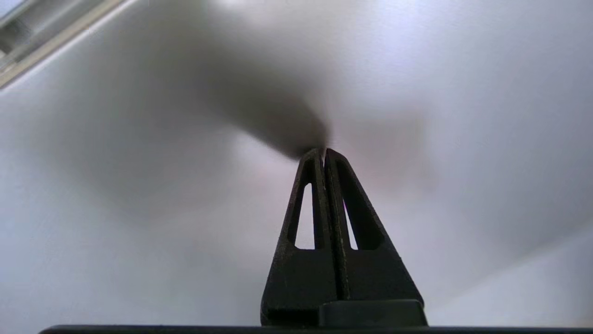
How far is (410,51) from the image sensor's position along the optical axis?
0.647ft
